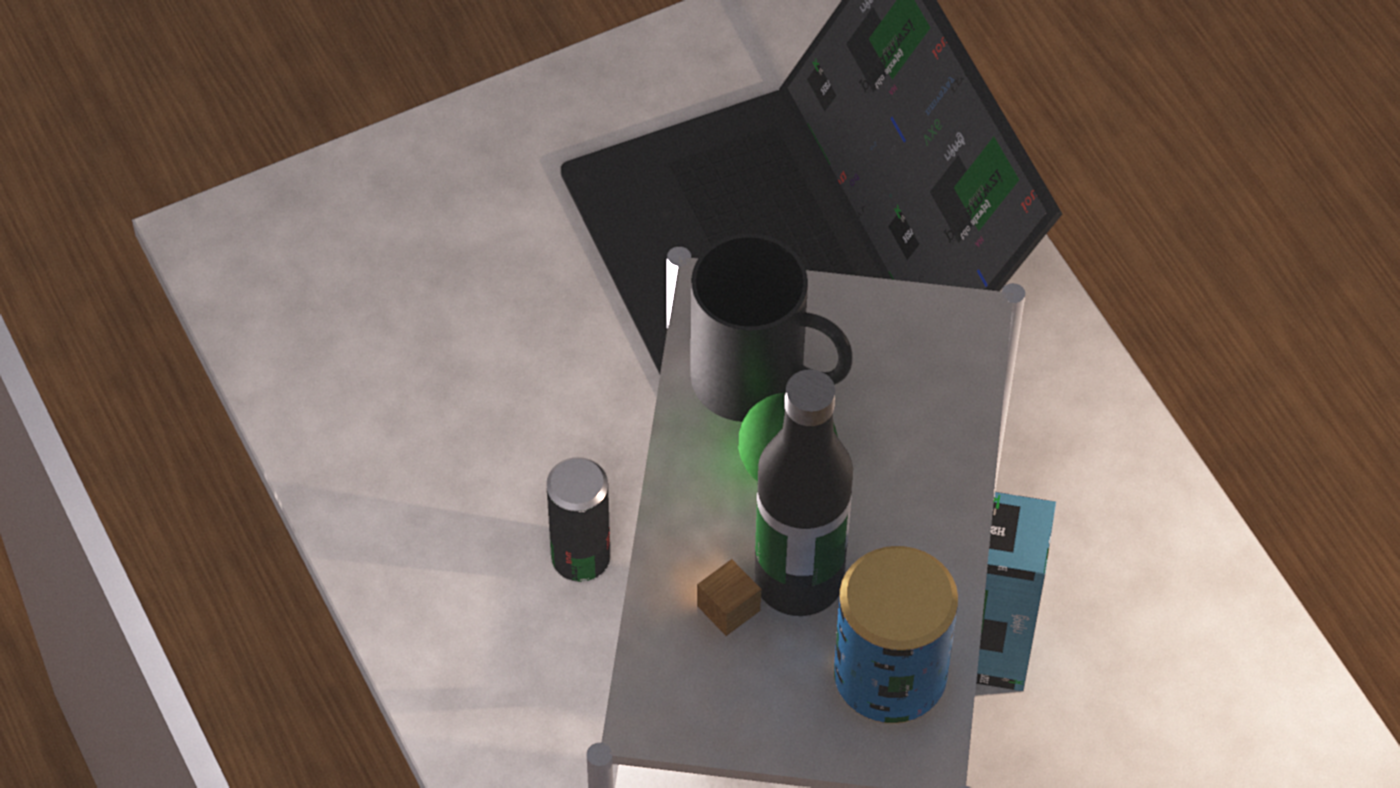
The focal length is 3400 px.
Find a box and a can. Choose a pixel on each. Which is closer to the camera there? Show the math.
Box: pixel (1013, 587), depth ≈ 280.8 cm
Can: pixel (894, 634), depth ≈ 211.1 cm
Depths: 211.1 < 280.8
Closer to the camera: can
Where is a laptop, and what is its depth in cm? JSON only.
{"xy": [829, 170], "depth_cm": 323.5}
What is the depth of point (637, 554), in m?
2.27
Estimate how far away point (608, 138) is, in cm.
327.4
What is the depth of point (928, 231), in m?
3.12
